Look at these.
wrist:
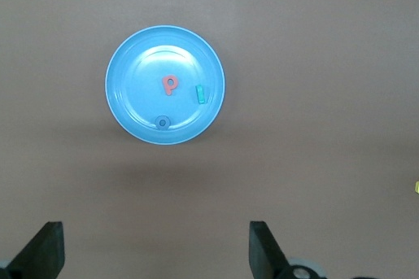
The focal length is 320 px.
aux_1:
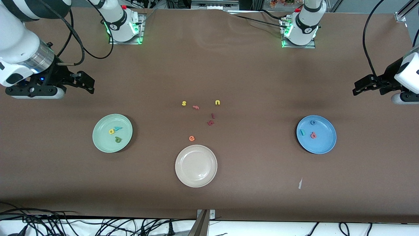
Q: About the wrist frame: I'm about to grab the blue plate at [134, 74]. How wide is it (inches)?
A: 7.8
